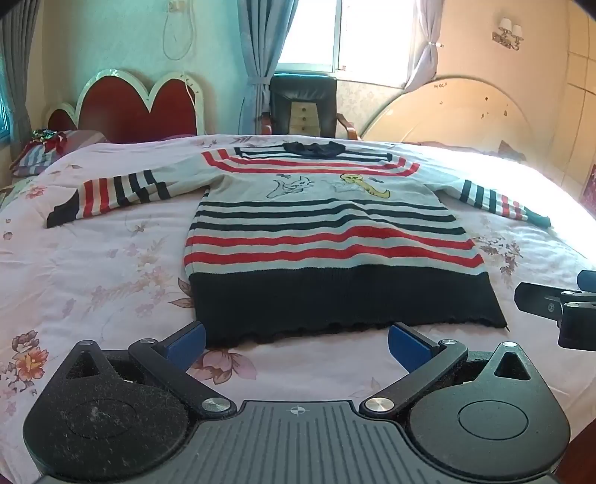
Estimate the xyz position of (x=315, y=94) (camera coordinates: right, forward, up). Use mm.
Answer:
(110, 1572, 1052)

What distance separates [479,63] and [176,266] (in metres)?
2.455

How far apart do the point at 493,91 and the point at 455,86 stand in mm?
421

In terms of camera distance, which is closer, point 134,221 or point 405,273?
point 405,273

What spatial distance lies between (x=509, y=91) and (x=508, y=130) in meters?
0.373

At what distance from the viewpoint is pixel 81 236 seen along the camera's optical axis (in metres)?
0.354

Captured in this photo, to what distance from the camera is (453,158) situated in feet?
2.468

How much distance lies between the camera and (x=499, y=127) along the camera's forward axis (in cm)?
175.2

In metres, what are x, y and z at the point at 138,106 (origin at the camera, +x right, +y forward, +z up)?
(-1.098, 1.478, 1.045)

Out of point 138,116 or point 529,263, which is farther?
point 138,116

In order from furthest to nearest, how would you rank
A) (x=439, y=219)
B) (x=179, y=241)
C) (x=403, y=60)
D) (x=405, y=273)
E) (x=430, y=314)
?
(x=403, y=60) → (x=439, y=219) → (x=179, y=241) → (x=405, y=273) → (x=430, y=314)

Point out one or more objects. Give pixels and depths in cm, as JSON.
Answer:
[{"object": "pink floral bedspread", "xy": [93, 268], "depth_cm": 30.2}]

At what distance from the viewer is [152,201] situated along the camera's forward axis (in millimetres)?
439

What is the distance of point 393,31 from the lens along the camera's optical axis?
139.5cm

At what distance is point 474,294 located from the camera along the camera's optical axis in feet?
0.961

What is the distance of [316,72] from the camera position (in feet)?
5.266

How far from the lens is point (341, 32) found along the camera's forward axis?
1417mm

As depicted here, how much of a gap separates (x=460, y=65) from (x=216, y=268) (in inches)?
89.75
